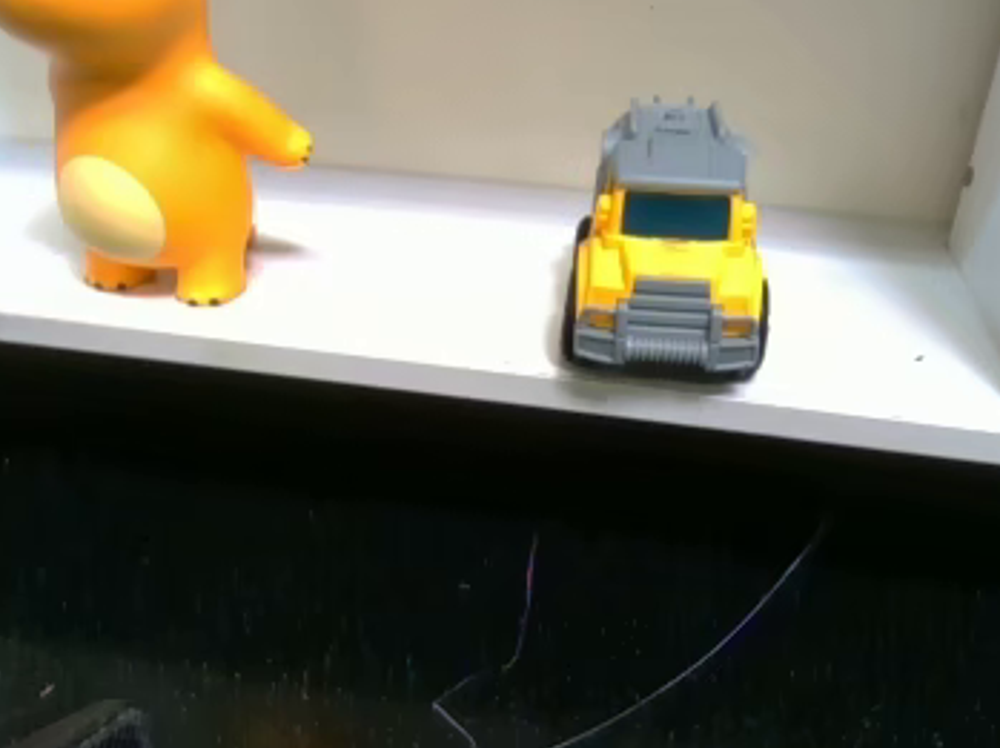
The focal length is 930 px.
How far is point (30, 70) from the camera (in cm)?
48.3
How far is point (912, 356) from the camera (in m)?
0.32
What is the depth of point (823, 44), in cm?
40.9
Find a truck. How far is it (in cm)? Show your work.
Location: (669, 245)
Endpoints: (581, 229), (758, 247)
Size in pixels = √((758 - 581)² + (247 - 229)²) = 178 px
True size ≈ 5.4 cm
Distance from the camera = focal length × true size / size in pixels = 930 × 5.4 / 178 = 28.2 cm
